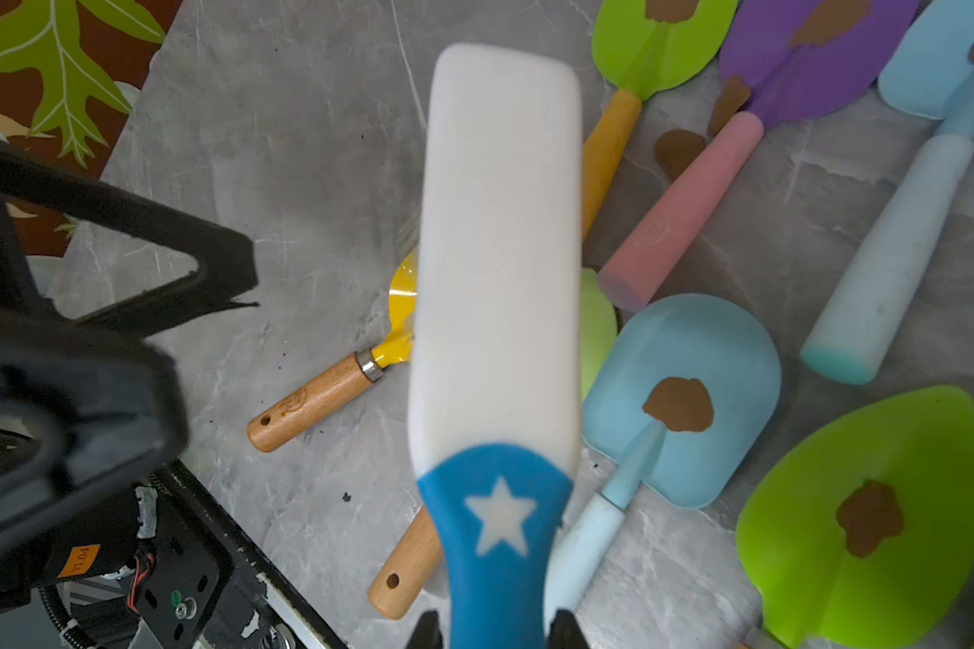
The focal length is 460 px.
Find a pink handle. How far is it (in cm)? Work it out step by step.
Position in the image: (654, 246)
Opposite edges: (612, 302), (758, 117)
Apparent size = sqrt((758 - 612)^2 + (302 - 117)^2) = 236 px
True size: about 10.5 cm
Depth = focal length * true size / apparent size = 460 * 10.5 / 236 = 20.5 cm
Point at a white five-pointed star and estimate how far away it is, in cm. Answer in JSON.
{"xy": [503, 512], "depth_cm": 8.0}
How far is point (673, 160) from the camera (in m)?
0.239
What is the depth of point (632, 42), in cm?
25.5
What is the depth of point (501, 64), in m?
0.101
